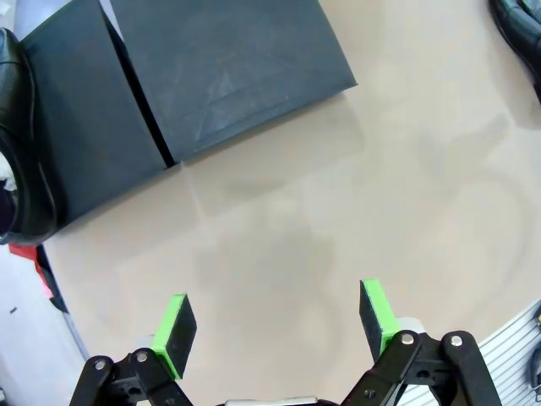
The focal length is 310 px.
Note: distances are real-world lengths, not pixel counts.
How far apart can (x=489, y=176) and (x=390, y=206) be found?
0.174 m

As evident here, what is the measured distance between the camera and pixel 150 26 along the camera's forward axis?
0.892 feet

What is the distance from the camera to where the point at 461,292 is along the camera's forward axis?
363mm

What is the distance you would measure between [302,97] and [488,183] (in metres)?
0.298

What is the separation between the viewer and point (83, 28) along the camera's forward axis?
258mm

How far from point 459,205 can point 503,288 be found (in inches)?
6.31

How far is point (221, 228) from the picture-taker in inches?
14.48

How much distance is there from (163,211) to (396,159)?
0.301 metres

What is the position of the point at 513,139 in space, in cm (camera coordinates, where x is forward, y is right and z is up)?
(36.6, 37.8, 10.8)

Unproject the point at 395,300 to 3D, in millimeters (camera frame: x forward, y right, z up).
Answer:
(364, 160, -120)

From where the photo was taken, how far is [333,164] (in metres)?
0.368

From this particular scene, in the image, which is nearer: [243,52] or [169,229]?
[243,52]

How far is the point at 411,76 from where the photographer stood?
1.209 feet

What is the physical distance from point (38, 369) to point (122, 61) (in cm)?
198.5

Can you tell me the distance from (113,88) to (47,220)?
156 mm

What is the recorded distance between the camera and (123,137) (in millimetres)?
292

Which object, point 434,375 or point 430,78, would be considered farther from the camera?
point 430,78

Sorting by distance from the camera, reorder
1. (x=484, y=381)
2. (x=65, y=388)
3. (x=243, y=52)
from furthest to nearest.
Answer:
(x=65, y=388), (x=243, y=52), (x=484, y=381)

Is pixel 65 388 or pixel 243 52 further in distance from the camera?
pixel 65 388

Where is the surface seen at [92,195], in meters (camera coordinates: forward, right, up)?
(0.301, -0.199, 0.014)

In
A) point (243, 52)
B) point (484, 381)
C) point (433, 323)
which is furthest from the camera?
point (433, 323)

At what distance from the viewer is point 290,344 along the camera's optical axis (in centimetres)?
36.5

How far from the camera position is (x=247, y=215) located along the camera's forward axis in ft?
1.207
